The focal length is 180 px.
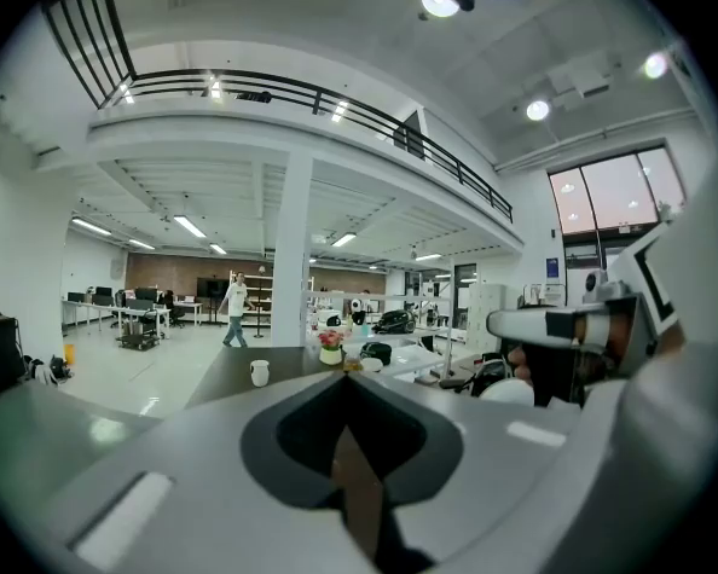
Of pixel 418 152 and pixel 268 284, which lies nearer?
pixel 418 152

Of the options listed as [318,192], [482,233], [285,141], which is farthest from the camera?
[482,233]

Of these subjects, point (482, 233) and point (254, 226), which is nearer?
point (482, 233)

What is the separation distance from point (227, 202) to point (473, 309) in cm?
624.4

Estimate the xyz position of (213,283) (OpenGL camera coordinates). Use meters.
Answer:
(-4.526, 0.112, -4.722)

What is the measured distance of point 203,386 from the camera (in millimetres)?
523

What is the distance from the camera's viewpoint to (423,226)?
352.9 centimetres

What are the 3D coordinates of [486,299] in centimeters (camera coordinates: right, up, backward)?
(346.7, -32.7, -446.9)

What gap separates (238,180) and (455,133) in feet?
14.672

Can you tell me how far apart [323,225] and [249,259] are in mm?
3267

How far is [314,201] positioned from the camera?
263.9 cm

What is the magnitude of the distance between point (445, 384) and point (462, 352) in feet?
13.956

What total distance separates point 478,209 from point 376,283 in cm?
382.0

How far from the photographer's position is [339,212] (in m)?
3.010

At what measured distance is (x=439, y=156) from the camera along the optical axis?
2.494 meters

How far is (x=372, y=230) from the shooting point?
3.938 metres

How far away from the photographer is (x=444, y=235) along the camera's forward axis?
393.8 cm

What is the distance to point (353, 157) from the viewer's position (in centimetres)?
154.6

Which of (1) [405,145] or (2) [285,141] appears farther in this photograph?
(1) [405,145]

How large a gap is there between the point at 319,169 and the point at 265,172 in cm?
85.4

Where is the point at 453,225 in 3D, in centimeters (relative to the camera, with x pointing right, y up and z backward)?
(189.6, 121.9, -335.0)

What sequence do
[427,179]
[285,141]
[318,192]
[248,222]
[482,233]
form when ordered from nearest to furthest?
[285,141] < [427,179] < [318,192] < [482,233] < [248,222]

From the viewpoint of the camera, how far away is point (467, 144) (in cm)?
340.2
